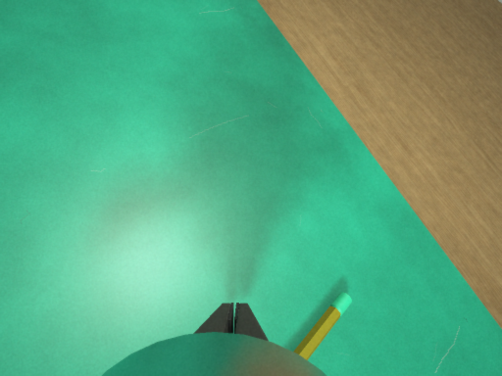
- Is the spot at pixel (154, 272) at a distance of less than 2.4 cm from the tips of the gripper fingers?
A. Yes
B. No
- B
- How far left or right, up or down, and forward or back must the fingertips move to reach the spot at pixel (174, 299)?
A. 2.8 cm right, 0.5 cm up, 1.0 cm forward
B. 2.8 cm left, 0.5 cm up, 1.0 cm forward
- B
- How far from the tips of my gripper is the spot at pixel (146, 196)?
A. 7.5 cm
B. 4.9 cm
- A
